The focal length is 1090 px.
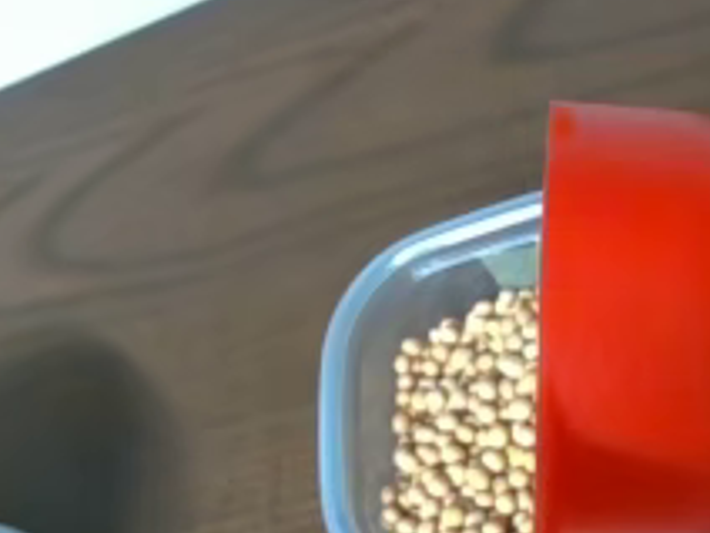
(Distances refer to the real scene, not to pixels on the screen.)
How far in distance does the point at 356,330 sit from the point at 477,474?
5.8 centimetres

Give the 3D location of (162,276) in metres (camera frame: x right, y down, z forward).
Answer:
(-0.080, 0.006, 0.487)

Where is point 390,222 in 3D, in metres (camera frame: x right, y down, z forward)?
(0.015, -0.016, 0.437)

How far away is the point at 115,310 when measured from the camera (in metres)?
0.492

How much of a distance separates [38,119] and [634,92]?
30.8 cm

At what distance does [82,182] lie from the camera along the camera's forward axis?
21.23 inches

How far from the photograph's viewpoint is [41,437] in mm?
483

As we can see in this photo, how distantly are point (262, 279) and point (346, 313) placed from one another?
12.8 centimetres

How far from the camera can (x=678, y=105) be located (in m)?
0.391

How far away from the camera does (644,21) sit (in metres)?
0.416

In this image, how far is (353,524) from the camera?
11.86 inches

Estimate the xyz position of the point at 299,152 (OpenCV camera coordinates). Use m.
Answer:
(-0.021, -0.047, 0.477)

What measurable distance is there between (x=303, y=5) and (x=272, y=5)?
0.055 feet

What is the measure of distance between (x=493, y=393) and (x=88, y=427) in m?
0.215

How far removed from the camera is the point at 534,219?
315 millimetres

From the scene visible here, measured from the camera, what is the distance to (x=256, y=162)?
48.7 cm

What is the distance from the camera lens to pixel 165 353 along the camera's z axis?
0.467 metres
